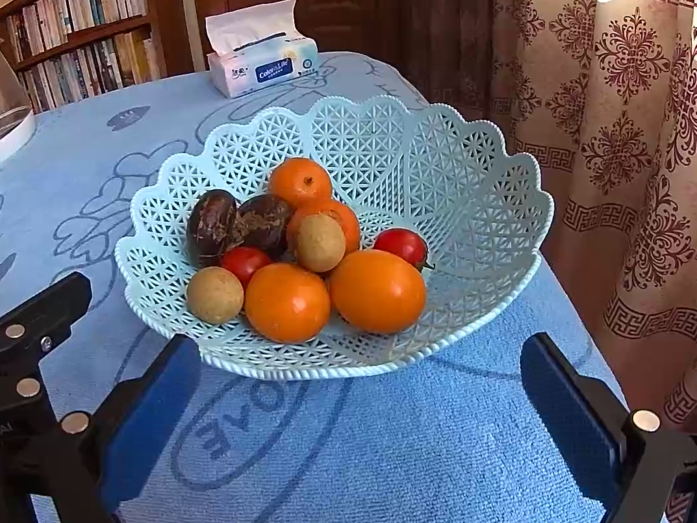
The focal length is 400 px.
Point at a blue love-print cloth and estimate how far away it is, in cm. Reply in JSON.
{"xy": [417, 499], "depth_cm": 11.7}
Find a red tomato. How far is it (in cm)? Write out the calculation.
Location: (406, 244)
Opposite edges: (380, 234), (427, 255)
Apparent size = sqrt((427 - 380)**2 + (255 - 234)**2) = 51 px
True size ~ 2.6 cm
Depth = focal length * true size / apparent size = 400 * 2.6 / 51 = 20.4 cm
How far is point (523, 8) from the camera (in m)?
0.638
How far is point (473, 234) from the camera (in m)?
0.213
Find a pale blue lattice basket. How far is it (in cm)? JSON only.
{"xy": [427, 171], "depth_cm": 25.7}
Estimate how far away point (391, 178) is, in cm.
26.8
